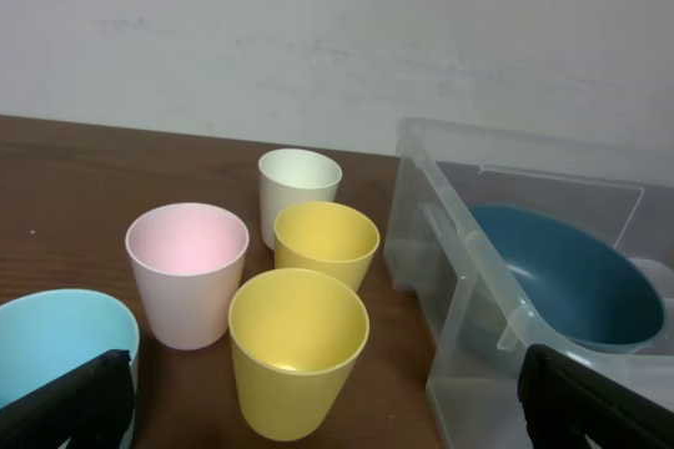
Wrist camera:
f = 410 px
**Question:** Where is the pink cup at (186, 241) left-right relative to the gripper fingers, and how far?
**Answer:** left 9.6 cm

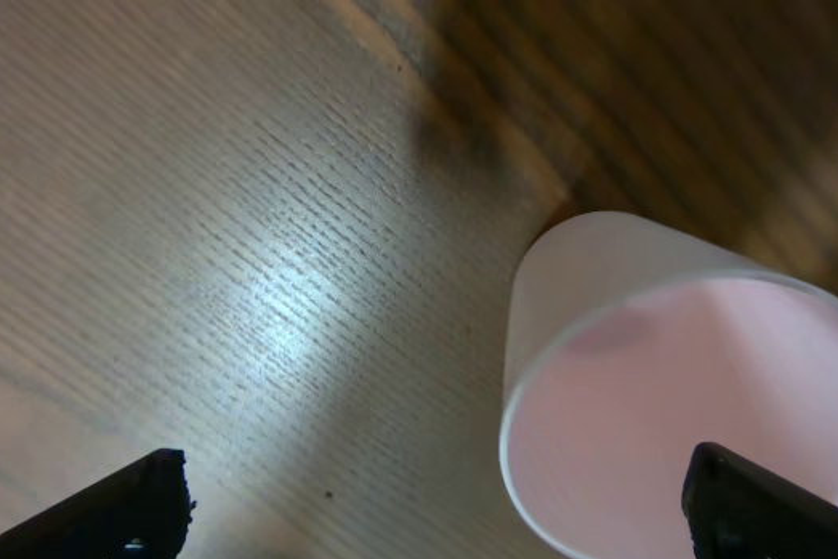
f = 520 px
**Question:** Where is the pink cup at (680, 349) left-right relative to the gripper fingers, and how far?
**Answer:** right 8.6 cm

